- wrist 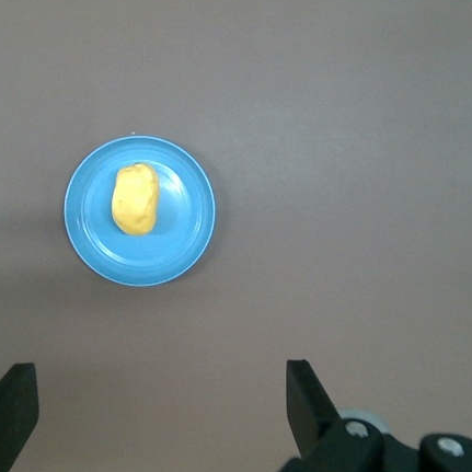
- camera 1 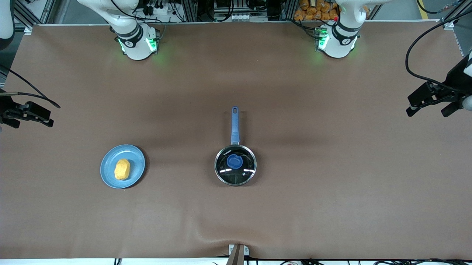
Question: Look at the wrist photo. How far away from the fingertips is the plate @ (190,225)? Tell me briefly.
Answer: Straight-line range from the fingertips to the plate @ (190,225): 0.408 m.

